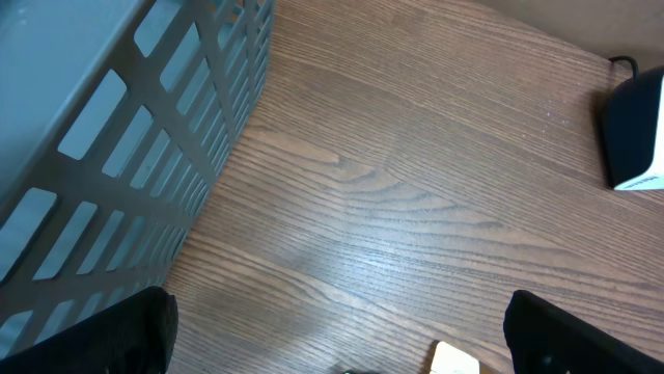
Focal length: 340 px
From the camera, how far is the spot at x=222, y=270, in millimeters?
308 millimeters

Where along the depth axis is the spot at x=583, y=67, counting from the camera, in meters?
0.414 meters

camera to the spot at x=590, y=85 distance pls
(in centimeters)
40.9 centimeters

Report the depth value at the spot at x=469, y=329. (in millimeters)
327 millimeters

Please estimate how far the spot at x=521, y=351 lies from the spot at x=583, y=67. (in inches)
18.1 inches

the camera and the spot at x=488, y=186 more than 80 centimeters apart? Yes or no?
no

